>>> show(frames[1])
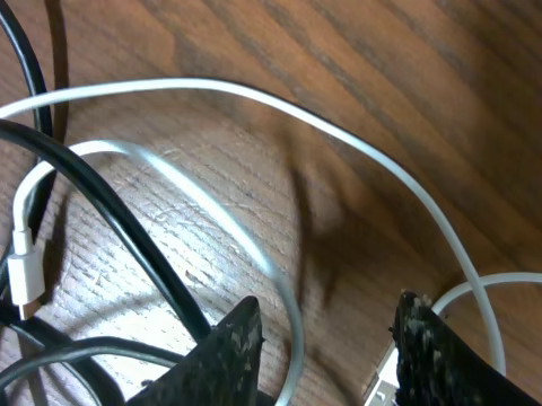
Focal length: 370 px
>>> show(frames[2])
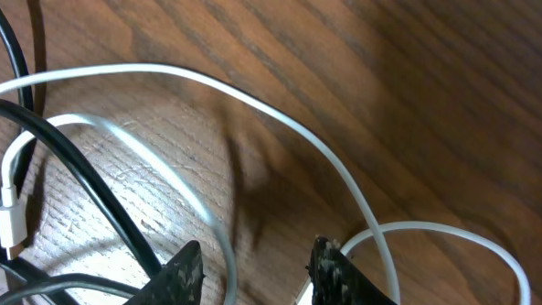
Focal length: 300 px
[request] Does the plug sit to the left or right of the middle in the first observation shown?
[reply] Left.
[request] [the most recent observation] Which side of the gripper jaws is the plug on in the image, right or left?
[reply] Left.
